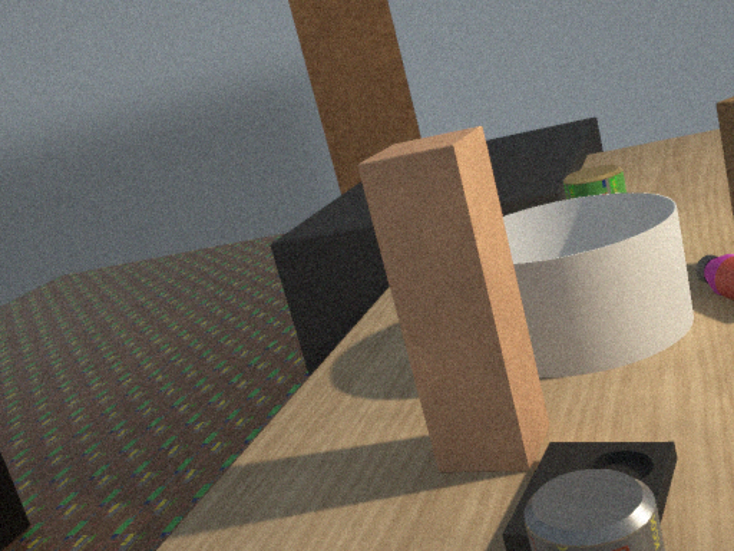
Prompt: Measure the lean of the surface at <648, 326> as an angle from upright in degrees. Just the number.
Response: 1

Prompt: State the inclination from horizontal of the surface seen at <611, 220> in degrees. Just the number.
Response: 90

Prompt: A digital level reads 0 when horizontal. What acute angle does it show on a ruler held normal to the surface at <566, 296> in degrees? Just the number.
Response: 1

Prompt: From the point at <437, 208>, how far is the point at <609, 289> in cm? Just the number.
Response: 23.5

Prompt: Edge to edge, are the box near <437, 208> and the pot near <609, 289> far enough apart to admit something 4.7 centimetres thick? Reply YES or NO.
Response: YES.

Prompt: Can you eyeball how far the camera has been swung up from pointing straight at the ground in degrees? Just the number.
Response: 76

